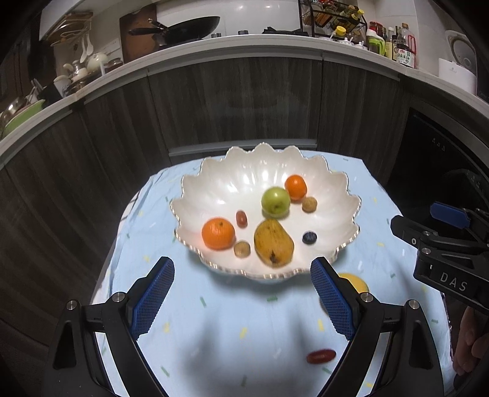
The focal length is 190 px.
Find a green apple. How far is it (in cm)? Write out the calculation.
Location: (275, 200)
Endpoints: (261, 198), (289, 205)
Span in the image = sqrt((289 - 261)**2 + (205 - 198)**2) = 29 px
Physical span ~ 4.4 cm
Distance from the camera = focal length * physical span / span in the image = 190 * 4.4 / 29 = 28.8 cm
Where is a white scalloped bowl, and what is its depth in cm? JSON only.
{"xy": [231, 183], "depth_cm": 36.3}
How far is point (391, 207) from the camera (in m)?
0.294
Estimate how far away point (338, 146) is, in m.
0.657
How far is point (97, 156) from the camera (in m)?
0.668
